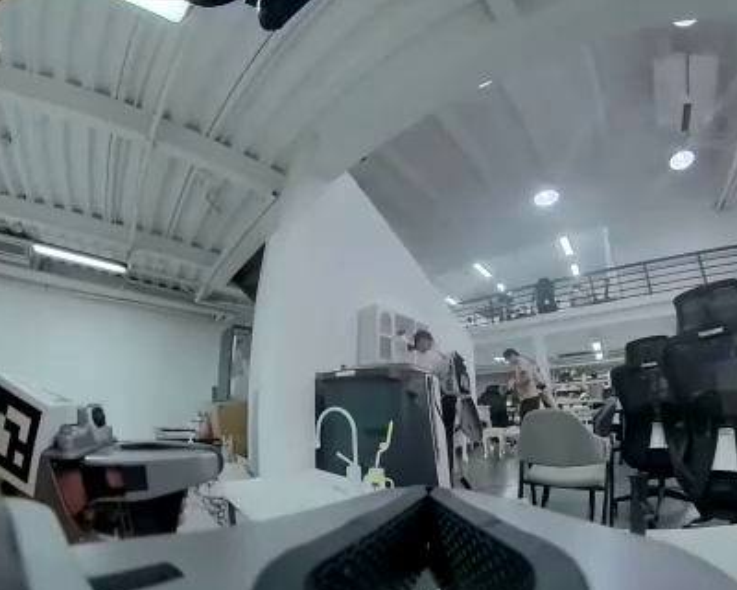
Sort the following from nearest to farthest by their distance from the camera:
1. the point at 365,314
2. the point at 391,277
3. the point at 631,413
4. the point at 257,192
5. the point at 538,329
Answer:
1. the point at 631,413
2. the point at 257,192
3. the point at 365,314
4. the point at 391,277
5. the point at 538,329

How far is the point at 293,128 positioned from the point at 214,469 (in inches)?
83.67

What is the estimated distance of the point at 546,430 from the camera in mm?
960

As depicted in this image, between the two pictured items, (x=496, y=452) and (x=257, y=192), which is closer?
(x=257, y=192)

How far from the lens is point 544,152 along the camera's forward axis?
172.08 inches

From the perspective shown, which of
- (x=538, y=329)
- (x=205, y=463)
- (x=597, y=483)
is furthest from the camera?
(x=538, y=329)

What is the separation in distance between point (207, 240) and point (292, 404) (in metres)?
2.559

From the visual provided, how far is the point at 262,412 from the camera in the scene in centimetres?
141.8

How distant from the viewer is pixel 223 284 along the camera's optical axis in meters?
3.686

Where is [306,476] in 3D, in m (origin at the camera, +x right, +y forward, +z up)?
(-0.340, 1.188, -0.861)

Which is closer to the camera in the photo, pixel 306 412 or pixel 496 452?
pixel 306 412

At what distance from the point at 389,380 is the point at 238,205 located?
88.18 inches

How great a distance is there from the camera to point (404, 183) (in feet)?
19.840

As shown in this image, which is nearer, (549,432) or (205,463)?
(205,463)

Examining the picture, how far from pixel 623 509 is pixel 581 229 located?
560.3 centimetres

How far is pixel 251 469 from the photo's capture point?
1.367 meters

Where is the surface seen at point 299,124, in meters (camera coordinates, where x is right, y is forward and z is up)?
(-0.487, 1.812, 1.137)

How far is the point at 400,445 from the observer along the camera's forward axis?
1.203 m

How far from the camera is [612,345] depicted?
414.1 centimetres

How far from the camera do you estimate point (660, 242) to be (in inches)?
145.98

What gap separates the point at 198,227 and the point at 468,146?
15.364 ft

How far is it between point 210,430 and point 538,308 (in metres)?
6.110

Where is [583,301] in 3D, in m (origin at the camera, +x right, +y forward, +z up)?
(4.495, 4.824, 0.051)
